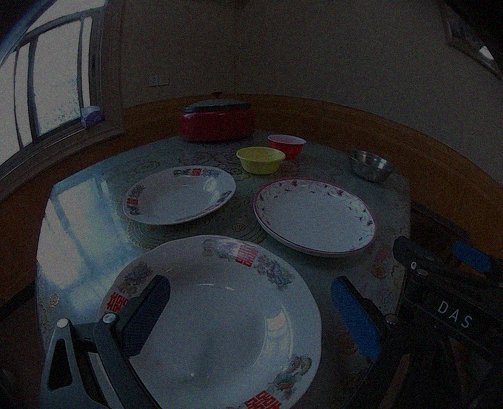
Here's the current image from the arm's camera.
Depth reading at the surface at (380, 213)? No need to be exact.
14 inches
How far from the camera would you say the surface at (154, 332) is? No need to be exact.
6 inches
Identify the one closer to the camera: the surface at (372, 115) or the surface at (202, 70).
the surface at (372, 115)
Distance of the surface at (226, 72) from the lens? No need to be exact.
58 inches
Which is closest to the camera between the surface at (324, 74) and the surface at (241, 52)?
the surface at (324, 74)
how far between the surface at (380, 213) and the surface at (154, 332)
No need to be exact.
18 inches
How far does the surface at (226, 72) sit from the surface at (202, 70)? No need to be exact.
11 inches
